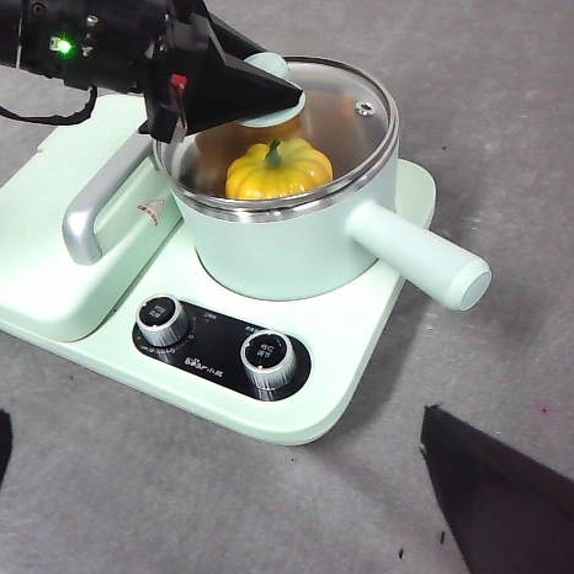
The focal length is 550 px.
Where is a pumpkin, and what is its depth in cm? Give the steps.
Position in the image: (280, 170)
Edge pixels: (224, 177), (330, 160)
Size in the image = √((330 − 224)² + (177 − 160)²) = 107 px
Physical size ≈ 7.8 cm
Distance from the camera = focal length × physical size ÷ size in the image = 550 × 7.8 ÷ 107 = 40.1 cm
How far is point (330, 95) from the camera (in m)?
0.384
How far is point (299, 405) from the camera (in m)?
0.336
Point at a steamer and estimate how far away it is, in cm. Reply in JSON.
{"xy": [280, 253], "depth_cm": 34.8}
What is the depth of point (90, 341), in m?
0.408
